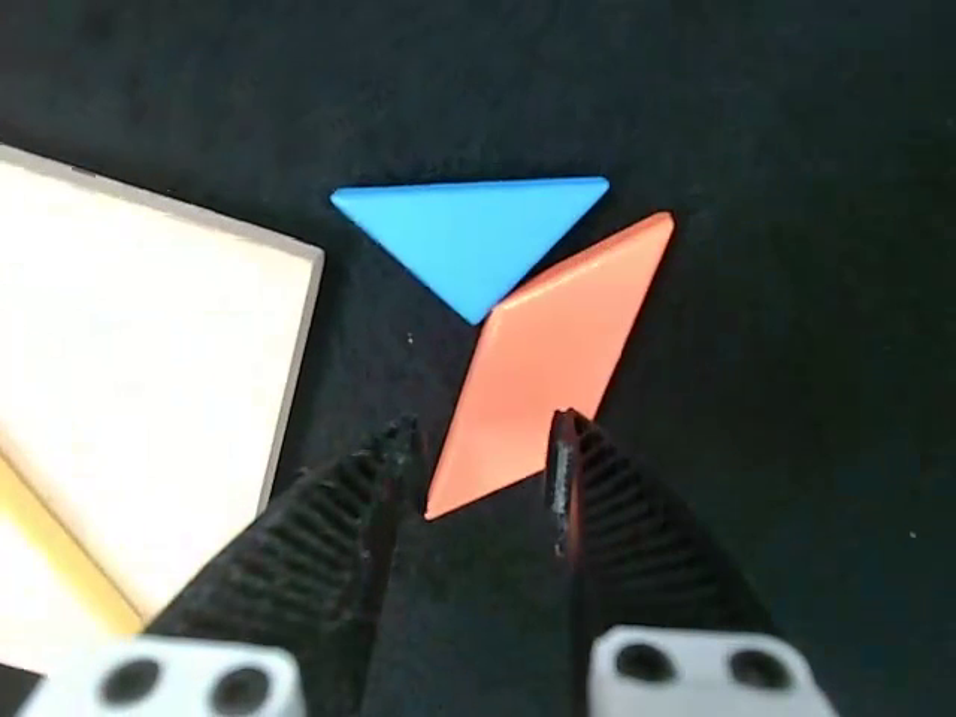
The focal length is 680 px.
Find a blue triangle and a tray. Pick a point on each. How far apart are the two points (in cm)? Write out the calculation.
Blue triangle: pixel (471, 232), depth ~ 12.0 cm
Tray: pixel (148, 360), depth ~ 13.8 cm
Offset in the image plane ~ 6.9 cm
Depth offset = 13.8 - 12.0 = 1.8 cm
Total distance = sqrt(offset in the image plane**2 + depth offset**2) = sqrt(6.9**2 + 1.8**2) = 7.1 cm
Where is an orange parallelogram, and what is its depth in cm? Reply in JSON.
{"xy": [544, 360], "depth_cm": 13.1}
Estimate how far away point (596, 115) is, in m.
0.118
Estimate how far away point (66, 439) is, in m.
0.146
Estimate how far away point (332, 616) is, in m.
0.084
